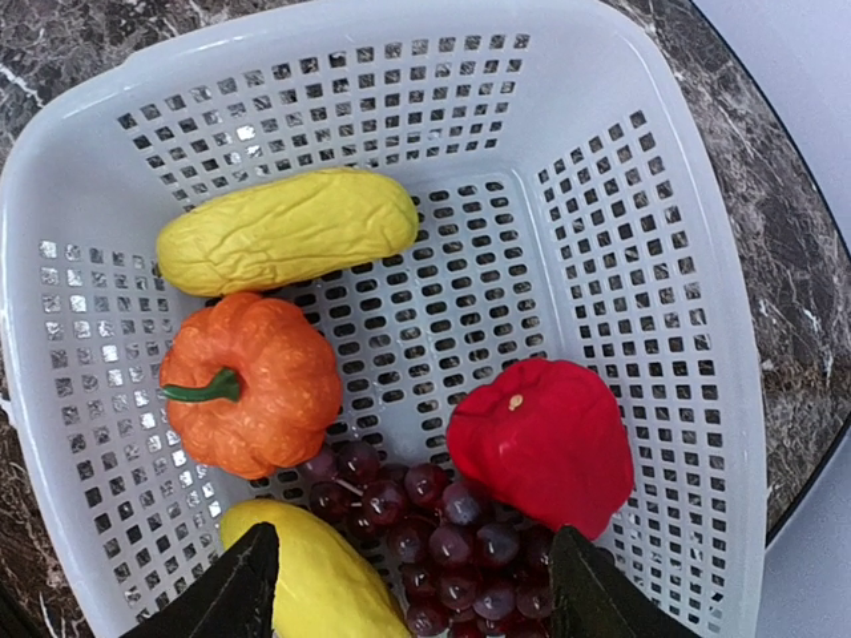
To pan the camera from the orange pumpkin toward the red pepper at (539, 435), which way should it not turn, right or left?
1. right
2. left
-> 2.
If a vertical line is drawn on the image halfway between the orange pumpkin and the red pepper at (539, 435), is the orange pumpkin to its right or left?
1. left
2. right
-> 1.
